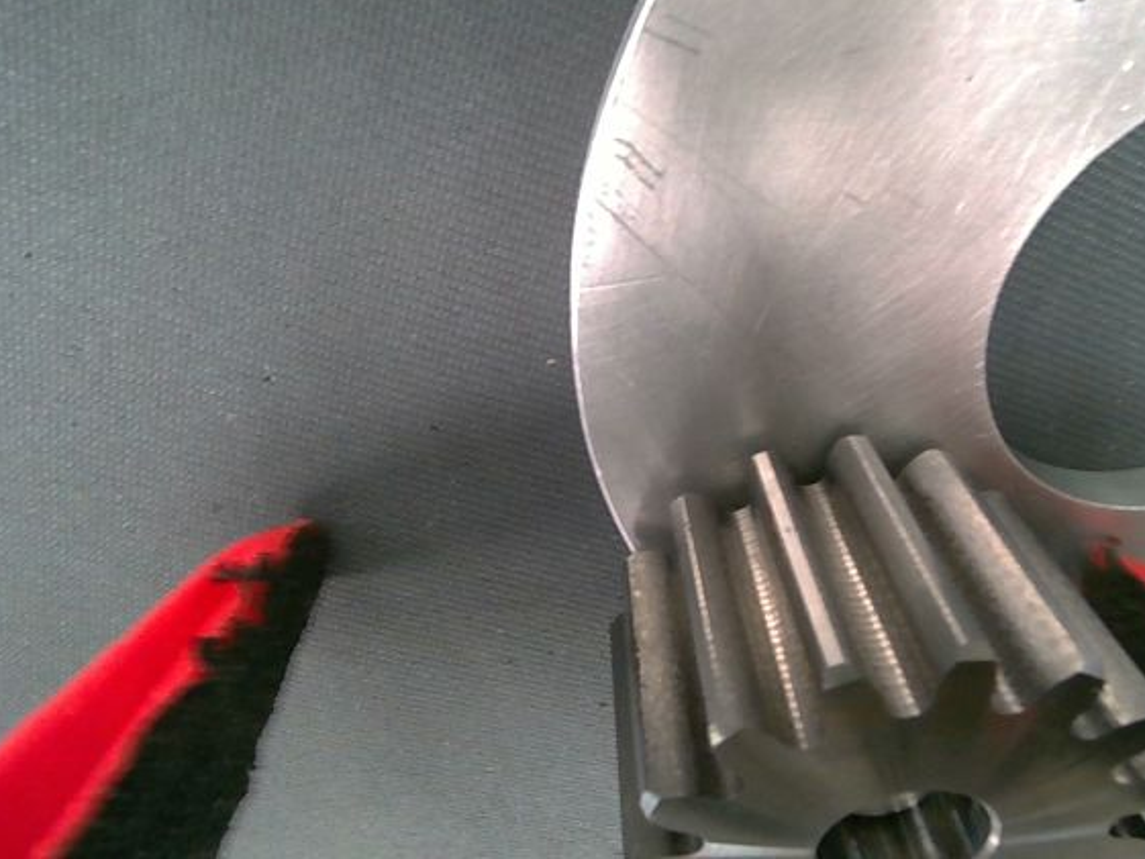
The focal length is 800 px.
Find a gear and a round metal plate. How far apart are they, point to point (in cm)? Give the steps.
Gear: pixel (864, 670), depth ≈ 6.4 cm
Round metal plate: pixel (868, 78), depth ≈ 6.8 cm
Gap across the image ≈ 4.9 cm
Depth gap = 6.8 − 6.4 = 0.4 cm
Total distance = √(gap across the image² + depth gap²) = √(4.9² + 0.4²) = 4.9 cm
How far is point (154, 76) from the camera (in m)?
0.069
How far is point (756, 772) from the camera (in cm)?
6.5
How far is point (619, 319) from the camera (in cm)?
7.7
